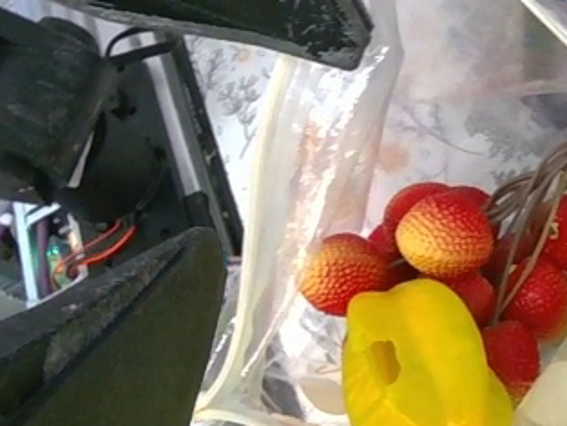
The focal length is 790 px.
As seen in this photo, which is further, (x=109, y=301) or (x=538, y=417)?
(x=538, y=417)

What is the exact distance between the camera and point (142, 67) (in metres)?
0.571

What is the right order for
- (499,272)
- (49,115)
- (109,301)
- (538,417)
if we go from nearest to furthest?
(109,301), (538,417), (499,272), (49,115)

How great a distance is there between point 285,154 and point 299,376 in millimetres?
229

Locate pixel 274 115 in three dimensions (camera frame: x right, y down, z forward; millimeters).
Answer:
(-2, -27, 222)

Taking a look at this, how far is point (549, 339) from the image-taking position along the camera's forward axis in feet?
1.141

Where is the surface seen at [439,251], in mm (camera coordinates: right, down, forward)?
(65, 16, 321)

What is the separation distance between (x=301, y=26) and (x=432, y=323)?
13.2cm

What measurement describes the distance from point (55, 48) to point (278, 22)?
0.789 ft

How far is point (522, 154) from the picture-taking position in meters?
0.432

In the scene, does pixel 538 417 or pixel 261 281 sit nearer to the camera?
pixel 261 281

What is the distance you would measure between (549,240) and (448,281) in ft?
0.184

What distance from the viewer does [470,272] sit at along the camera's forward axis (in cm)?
32.7

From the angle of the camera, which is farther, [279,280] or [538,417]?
[538,417]

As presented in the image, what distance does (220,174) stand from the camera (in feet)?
1.698

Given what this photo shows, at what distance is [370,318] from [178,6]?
147mm

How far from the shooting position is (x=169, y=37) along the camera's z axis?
1.870ft

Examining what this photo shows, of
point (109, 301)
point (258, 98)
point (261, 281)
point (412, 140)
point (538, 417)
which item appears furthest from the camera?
point (258, 98)

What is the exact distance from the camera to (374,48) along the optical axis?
0.728ft

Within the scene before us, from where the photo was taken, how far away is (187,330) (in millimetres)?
137

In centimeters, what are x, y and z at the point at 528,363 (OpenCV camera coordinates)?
(10.4, 6.4, 32.6)

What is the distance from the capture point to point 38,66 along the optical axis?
16.51 inches

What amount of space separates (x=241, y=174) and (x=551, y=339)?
232 millimetres
